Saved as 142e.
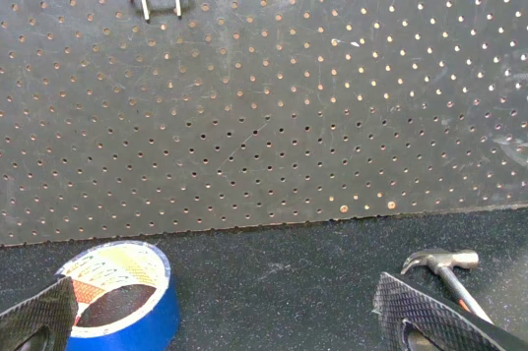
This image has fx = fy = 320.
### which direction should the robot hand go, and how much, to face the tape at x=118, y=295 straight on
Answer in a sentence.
The alignment correction needed for the tape at x=118, y=295 in the gripper's own frame is 0.098 metres to the left and 0.153 metres down.

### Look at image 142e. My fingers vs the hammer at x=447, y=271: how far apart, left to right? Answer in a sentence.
Centering the tool tip on the hammer at x=447, y=271 calls for a sideways translation of 0.184 metres to the right.

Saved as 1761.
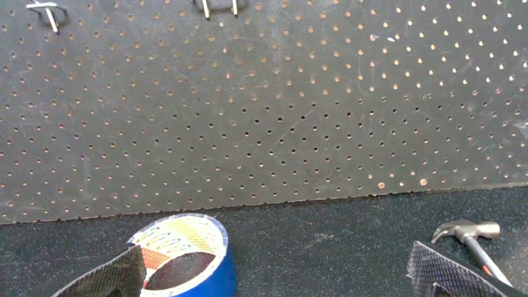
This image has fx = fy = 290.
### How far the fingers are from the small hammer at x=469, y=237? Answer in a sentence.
From the fingertips, the distance to the small hammer at x=469, y=237 comes to 0.257 metres.

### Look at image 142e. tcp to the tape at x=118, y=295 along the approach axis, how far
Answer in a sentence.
The remaining forward travel before the fingers are even with the tape at x=118, y=295 is 0.129 metres.

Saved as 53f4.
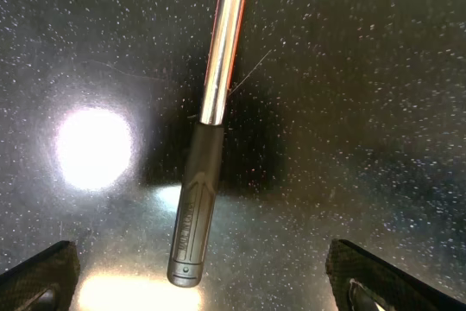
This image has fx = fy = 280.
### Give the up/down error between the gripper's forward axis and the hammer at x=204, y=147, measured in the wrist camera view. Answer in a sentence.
The vertical component of the hammer at x=204, y=147's offset from the gripper axis, in the wrist image, is 0.023 metres up.

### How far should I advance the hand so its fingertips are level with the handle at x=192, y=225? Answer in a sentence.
Looking down the gripper's axis, the fingertips are behind the handle at x=192, y=225 by 0.023 metres.

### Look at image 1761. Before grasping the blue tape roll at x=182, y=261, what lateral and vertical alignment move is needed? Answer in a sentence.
The gripper is lined up with the blue tape roll at x=182, y=261 once it moves 0.098 metres to the left and 0.153 metres down.

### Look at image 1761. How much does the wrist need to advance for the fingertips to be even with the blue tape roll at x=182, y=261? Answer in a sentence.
For the fingertips to be even with the blue tape roll at x=182, y=261, the arm must advance 0.129 metres.

